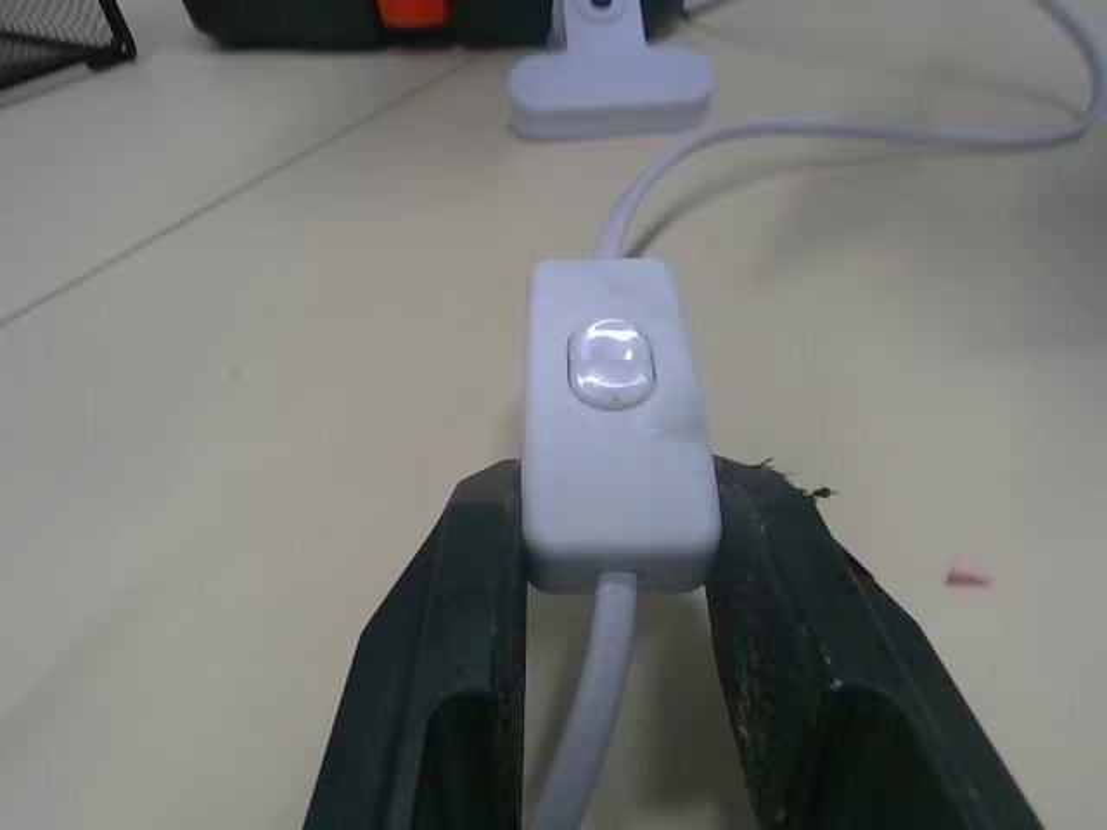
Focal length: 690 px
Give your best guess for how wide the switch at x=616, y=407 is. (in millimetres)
Approximately 23 mm.

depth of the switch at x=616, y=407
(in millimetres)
Approximately 86 mm.

